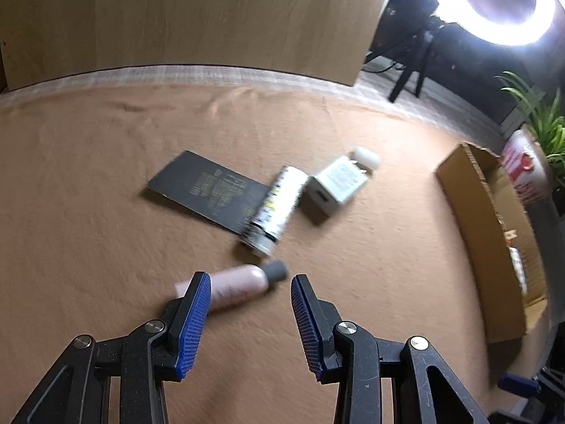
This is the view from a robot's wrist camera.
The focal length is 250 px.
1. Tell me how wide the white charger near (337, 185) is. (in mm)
34
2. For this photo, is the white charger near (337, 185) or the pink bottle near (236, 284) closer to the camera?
pink bottle
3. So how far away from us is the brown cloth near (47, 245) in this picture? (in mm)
141
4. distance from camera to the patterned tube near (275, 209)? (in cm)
18.1
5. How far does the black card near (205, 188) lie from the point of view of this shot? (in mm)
188
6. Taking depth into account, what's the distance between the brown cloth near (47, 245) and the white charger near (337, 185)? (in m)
0.232
